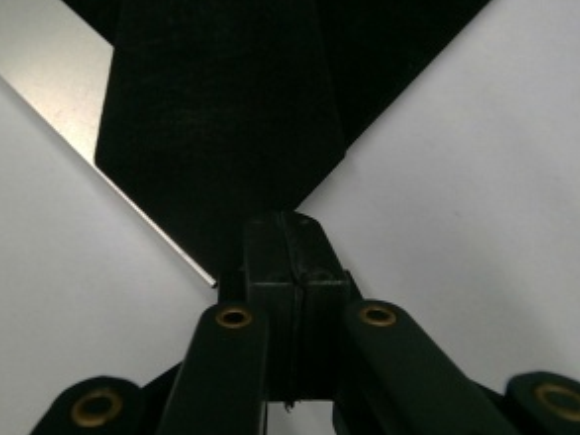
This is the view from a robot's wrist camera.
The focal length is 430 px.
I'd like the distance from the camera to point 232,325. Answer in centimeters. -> 6.9
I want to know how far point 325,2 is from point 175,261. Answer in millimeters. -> 91
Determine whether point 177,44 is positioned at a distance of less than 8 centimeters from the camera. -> Nope.
